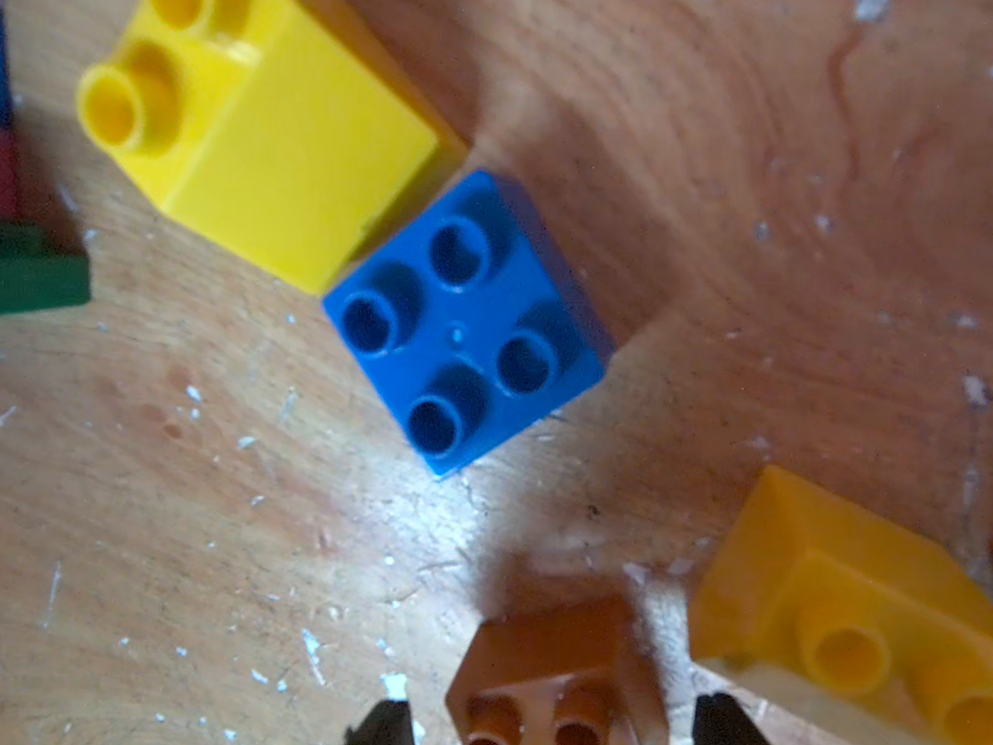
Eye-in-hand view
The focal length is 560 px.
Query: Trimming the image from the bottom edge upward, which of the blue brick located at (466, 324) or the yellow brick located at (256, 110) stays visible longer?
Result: The yellow brick
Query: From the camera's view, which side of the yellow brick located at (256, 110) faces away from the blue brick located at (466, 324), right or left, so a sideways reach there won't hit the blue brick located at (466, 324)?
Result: Left
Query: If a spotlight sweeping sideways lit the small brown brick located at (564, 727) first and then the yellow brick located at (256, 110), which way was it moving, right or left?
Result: Left
